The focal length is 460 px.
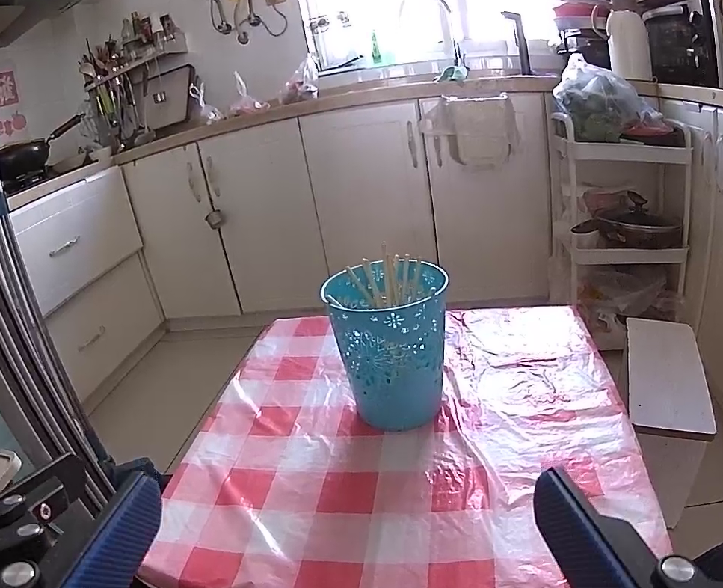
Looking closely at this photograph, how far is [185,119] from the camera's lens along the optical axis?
5.881ft

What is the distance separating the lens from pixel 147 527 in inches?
3.72

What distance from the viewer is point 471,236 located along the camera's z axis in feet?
4.600

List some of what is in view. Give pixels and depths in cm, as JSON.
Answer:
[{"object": "black wok", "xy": [26, 151], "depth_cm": 128.9}, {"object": "white flat-topped stool", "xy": [668, 382], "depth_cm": 69.7}, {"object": "cup", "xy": [395, 356], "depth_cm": 44.4}]

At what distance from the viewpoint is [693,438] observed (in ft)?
1.905

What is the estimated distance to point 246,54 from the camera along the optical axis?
1762 millimetres

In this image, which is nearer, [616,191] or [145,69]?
[616,191]

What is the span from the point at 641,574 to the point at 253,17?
83.09 inches

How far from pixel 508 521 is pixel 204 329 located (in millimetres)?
1619

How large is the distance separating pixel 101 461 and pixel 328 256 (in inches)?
38.59

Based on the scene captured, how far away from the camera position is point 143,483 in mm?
96

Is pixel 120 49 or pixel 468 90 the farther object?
pixel 120 49

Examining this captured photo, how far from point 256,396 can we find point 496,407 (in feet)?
1.005

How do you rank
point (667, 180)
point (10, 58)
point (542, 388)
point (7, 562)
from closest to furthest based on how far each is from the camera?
point (7, 562) → point (542, 388) → point (667, 180) → point (10, 58)

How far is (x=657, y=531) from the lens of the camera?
292mm

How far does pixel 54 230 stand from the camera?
117.6 centimetres

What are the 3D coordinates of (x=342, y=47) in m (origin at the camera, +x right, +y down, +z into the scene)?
(-0.072, -1.057, 1.763)

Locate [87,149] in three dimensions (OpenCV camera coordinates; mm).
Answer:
(-1243, -700, 1774)
